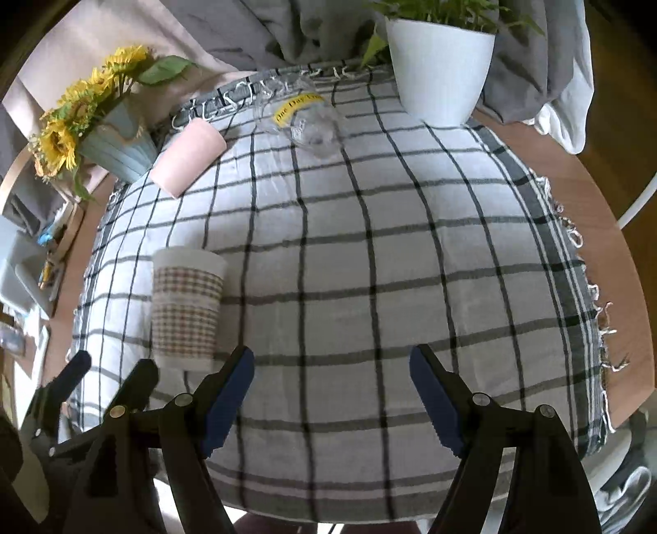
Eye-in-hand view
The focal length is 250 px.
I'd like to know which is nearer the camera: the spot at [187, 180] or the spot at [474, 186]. spot at [474, 186]
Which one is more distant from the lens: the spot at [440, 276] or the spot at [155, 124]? spot at [155, 124]
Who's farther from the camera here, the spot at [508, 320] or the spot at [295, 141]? spot at [295, 141]
